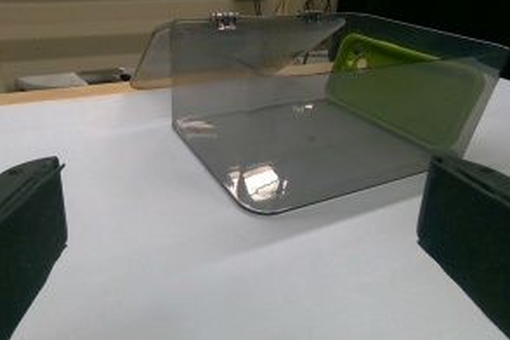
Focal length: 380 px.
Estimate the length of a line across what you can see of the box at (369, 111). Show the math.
True span ≈ 25.5 cm
Edges: (173, 115), (483, 109)
Apparent span = √((483 - 173)² + (115 - 109)²) = 310 px
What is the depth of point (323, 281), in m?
0.20
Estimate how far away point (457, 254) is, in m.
0.08
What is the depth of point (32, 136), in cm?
33.8
